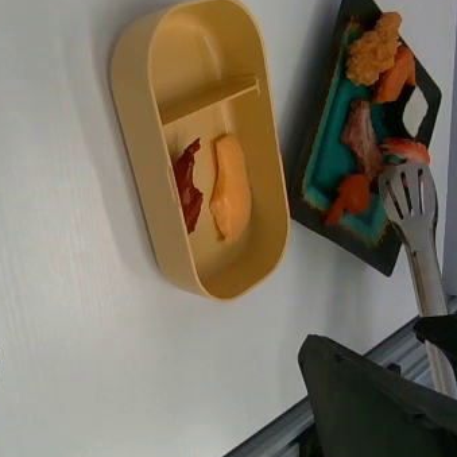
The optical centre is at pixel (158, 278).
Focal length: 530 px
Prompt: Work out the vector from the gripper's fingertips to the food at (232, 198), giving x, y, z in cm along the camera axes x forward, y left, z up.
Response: (23.6, -5.6, 7.8)

